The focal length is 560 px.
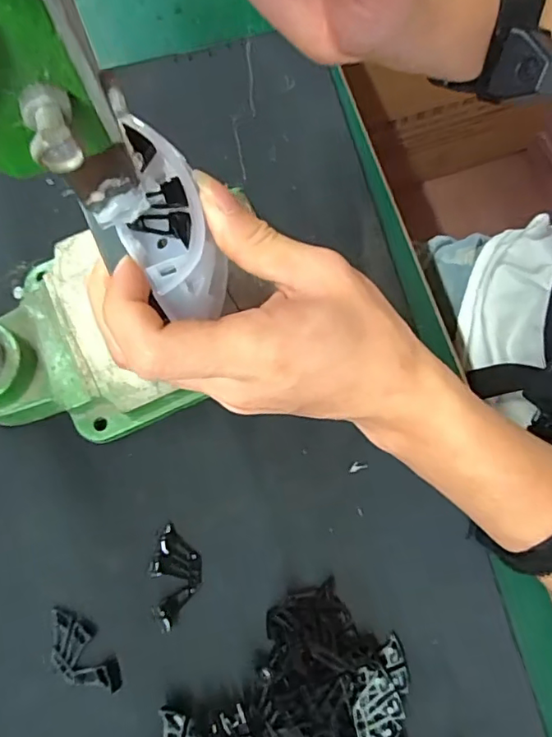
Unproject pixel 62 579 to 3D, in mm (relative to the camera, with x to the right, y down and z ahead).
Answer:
(-119, 117, 315)

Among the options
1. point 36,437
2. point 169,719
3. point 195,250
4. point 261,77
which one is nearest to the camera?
point 195,250

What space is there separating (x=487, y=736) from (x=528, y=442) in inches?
6.35

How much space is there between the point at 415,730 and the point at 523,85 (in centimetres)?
33.8

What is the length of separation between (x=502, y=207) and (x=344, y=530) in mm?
1080

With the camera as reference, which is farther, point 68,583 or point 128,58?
point 128,58

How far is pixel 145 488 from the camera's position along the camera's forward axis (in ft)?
1.06

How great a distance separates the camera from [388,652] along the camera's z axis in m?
0.30

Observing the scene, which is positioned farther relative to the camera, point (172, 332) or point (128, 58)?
point (128, 58)

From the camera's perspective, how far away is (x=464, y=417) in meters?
0.24

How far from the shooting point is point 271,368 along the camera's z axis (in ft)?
0.67

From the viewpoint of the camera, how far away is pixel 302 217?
369mm

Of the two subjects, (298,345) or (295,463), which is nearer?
(298,345)

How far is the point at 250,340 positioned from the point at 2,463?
20.7 centimetres

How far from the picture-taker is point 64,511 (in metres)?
0.32

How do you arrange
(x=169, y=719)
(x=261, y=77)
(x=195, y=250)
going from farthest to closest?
(x=261, y=77) → (x=169, y=719) → (x=195, y=250)

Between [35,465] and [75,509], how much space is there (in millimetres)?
35

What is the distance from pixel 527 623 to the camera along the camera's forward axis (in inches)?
12.12

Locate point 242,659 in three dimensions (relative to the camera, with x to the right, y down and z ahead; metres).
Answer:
(-0.018, 0.154, 0.300)

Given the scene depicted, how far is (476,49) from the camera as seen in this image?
1.018 ft

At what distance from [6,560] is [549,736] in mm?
309

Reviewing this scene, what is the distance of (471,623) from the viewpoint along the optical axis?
0.31 m

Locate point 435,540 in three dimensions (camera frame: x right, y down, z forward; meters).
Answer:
(0.089, 0.095, 0.314)
